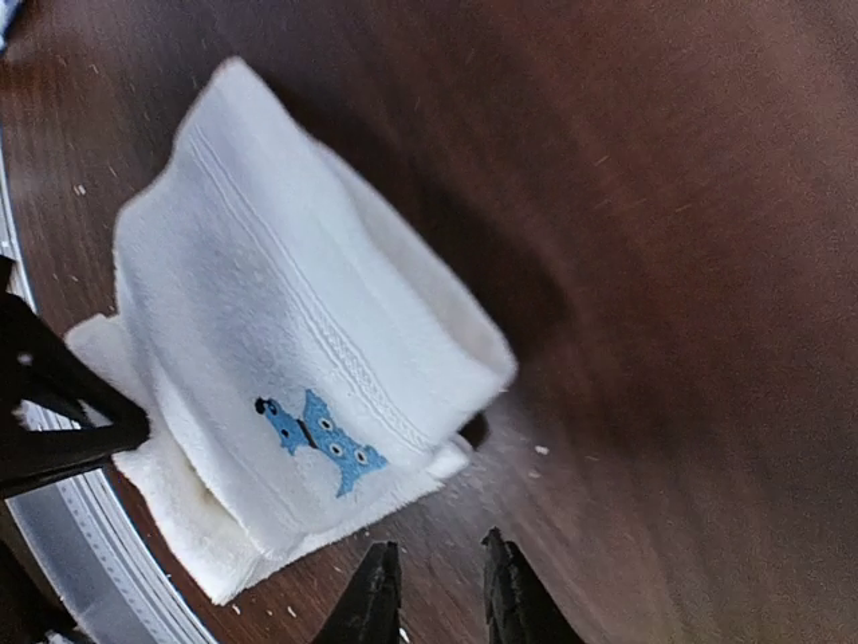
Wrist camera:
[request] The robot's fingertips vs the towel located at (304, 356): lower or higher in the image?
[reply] Lower.
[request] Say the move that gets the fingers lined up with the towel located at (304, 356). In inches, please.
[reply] Left by 1.5 in, up by 1.1 in.
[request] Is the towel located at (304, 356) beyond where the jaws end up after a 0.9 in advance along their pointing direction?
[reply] Yes.
